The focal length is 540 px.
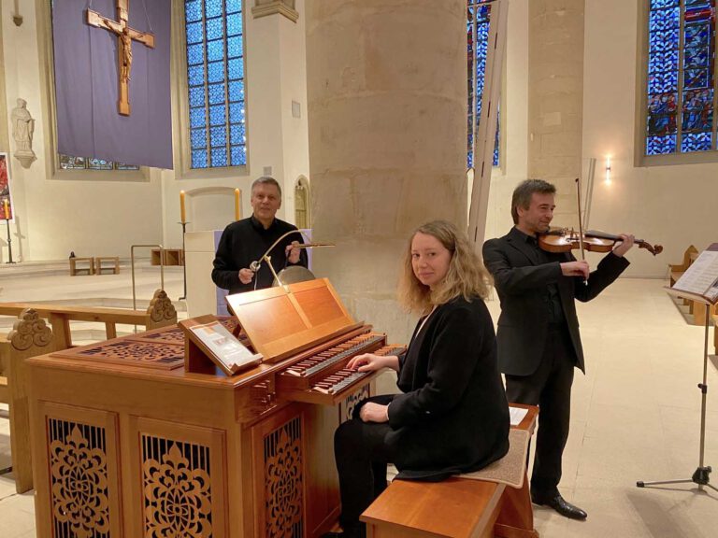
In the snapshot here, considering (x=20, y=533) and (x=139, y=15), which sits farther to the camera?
(x=139, y=15)

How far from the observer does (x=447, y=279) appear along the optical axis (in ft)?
6.27

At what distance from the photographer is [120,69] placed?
622 centimetres

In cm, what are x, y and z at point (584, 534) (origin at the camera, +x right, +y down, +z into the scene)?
(104, 122, 249)

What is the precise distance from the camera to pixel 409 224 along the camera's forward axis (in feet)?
10.7

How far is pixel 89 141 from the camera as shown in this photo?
232 inches

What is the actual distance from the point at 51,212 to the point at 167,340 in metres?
14.7

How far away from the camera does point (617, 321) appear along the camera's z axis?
7375 millimetres

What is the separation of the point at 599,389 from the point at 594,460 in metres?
1.48

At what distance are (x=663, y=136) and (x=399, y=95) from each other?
1156cm

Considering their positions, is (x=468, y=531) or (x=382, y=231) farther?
(x=382, y=231)

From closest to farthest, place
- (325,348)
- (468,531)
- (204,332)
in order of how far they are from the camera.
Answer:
(468,531)
(204,332)
(325,348)

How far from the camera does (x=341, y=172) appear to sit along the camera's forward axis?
10.8ft

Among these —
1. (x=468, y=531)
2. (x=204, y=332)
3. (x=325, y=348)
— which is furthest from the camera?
(x=325, y=348)

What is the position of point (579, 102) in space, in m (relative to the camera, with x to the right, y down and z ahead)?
(4.33, -3.28, 10.67)

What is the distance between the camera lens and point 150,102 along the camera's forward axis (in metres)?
7.05

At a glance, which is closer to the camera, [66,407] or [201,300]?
[66,407]

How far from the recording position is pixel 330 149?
3.32m

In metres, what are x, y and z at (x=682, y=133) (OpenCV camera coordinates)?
(7.36, -3.10, 12.35)

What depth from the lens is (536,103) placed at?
10.9 metres

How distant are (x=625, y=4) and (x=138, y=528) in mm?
13737

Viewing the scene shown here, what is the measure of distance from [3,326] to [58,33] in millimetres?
4301

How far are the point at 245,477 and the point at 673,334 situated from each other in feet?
20.5
